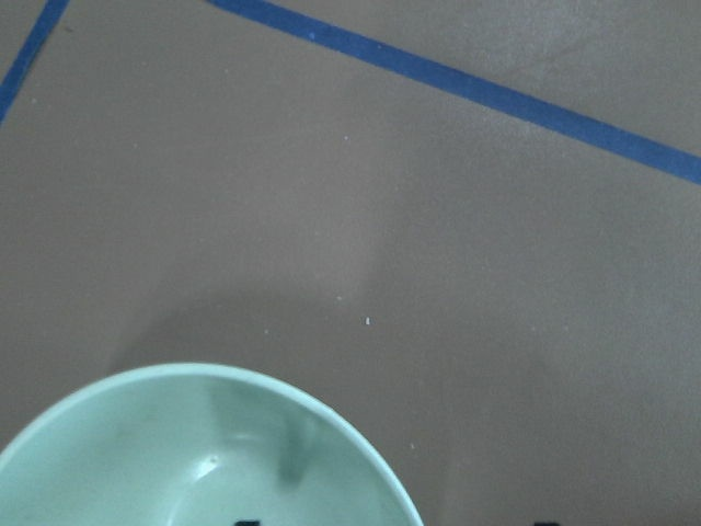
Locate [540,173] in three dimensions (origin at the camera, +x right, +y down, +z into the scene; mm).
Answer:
(71, -33, 191)

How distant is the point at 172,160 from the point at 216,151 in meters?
0.018

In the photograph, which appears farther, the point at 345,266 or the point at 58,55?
the point at 58,55

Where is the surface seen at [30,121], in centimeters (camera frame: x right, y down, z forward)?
(-13.5, -5.9, 21.2)

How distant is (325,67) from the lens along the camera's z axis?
0.204 metres

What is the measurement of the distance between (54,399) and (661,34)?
27.3 cm

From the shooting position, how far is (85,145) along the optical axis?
208mm

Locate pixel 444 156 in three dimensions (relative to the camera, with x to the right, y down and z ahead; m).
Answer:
(0.035, -0.040, 0.195)

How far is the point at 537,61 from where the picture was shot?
7.77 inches

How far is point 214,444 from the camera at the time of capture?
18.3 centimetres

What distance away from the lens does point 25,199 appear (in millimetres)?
207

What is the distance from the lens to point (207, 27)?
211mm

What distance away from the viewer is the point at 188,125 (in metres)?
0.205

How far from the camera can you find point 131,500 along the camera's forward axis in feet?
0.572

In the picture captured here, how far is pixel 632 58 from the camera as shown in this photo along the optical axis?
0.638ft

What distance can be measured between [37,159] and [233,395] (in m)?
0.128

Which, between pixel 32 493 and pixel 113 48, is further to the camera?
pixel 113 48

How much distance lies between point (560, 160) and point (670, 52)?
2.41 inches

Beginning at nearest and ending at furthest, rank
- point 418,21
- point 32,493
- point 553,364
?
point 32,493 → point 553,364 → point 418,21

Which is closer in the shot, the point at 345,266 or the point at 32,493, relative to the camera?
the point at 32,493

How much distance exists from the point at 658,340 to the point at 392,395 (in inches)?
3.79

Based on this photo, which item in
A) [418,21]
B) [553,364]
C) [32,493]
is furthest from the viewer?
[418,21]

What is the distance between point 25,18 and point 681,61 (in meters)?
0.271
